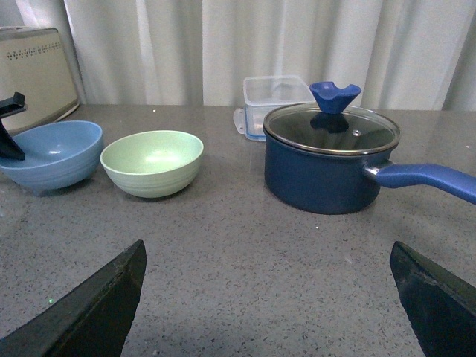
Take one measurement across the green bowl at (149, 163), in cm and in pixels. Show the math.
Physical size ≈ 12.3 cm
Edge pixels: (102, 163), (200, 163)
Apparent size = 200 - 102 = 98 px
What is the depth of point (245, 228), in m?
0.340
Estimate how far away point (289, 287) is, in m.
0.269
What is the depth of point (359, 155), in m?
0.311
